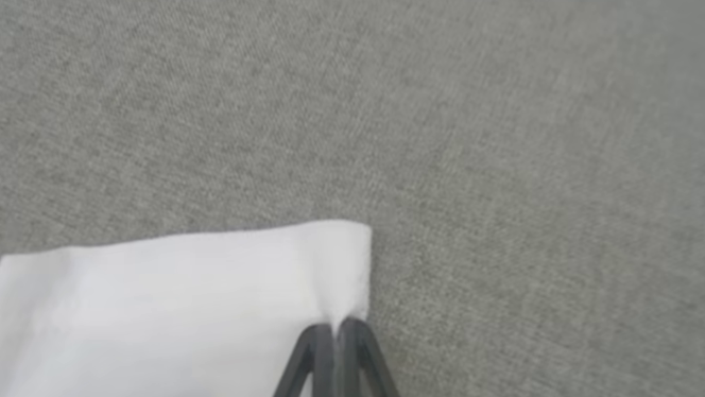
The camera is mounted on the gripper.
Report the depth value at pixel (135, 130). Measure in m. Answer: ~0.133 meters
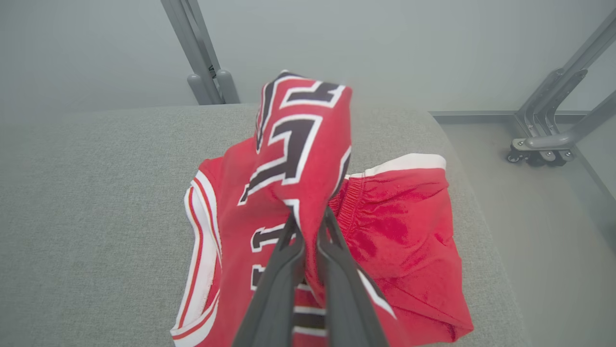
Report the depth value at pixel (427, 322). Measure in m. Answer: ~0.189 meters
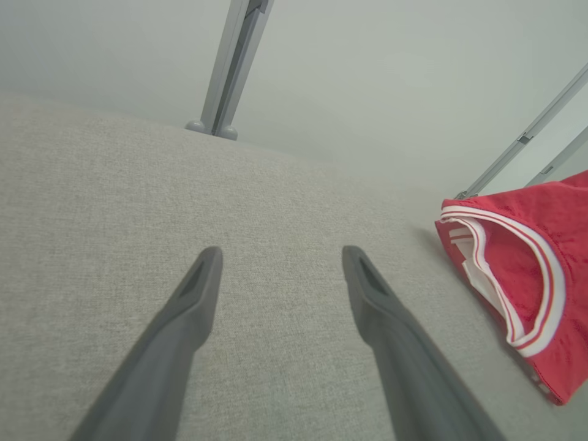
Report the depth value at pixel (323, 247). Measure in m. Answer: ~0.265 meters
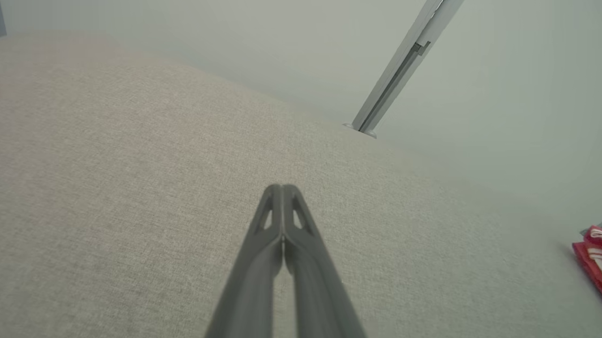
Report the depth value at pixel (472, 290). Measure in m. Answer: ~0.273 meters
